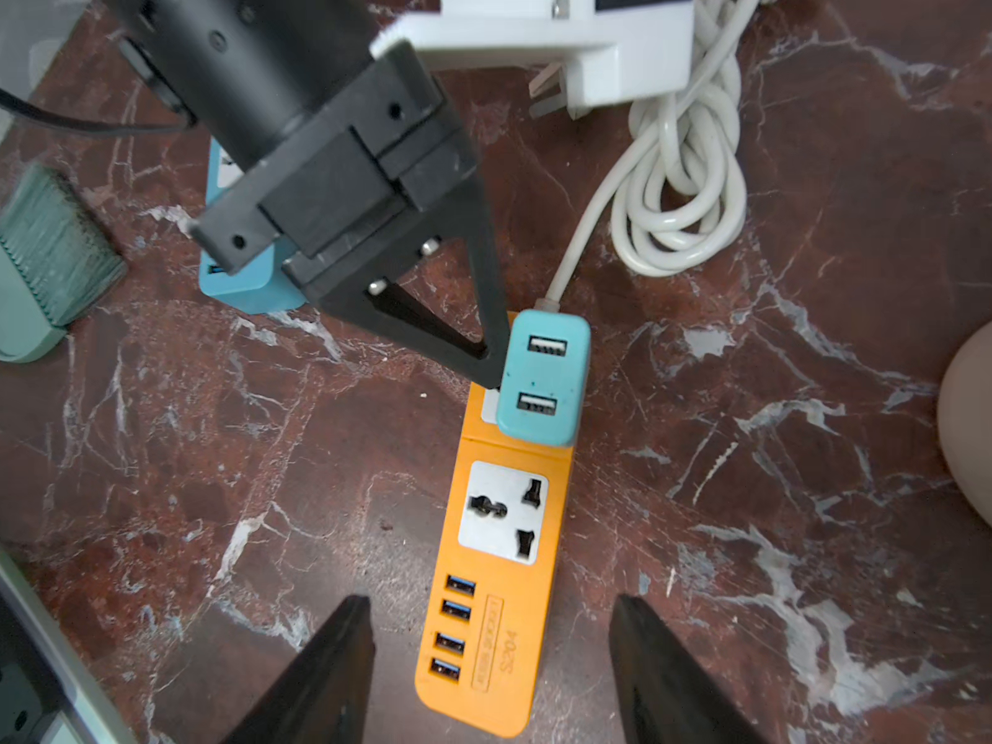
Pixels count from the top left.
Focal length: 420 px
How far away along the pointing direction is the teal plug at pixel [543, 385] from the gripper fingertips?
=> 56 millimeters ahead.
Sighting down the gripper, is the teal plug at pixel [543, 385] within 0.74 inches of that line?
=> Nope
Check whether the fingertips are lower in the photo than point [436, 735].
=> Nope.
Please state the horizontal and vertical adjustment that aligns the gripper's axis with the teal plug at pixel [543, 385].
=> The alignment correction needed for the teal plug at pixel [543, 385] in the gripper frame is 16 millimeters right and 25 millimeters up.
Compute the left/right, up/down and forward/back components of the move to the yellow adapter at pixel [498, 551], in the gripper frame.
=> Go 2 millimeters right, 50 millimeters down and 62 millimeters forward.
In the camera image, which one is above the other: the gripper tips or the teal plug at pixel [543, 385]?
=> In the camera image, the teal plug at pixel [543, 385] is above the gripper tips.
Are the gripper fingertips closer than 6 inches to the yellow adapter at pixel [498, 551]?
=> Yep
